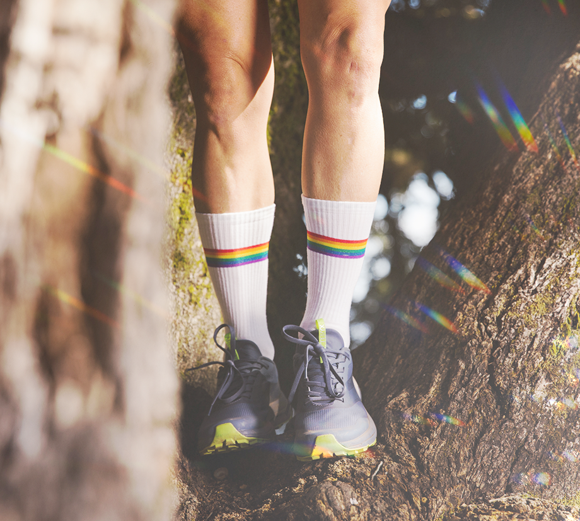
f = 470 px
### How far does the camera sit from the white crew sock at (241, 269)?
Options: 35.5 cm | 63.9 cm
63.9 cm

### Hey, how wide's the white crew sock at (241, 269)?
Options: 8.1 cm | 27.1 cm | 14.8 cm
8.1 cm

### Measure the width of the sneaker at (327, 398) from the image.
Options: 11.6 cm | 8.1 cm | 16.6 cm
8.1 cm

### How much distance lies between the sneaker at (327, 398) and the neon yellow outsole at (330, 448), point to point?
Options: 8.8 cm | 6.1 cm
6.1 cm

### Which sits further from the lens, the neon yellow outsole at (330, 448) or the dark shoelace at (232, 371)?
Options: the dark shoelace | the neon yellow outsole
the dark shoelace

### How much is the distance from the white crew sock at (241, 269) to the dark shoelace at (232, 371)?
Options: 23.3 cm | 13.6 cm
13.6 cm

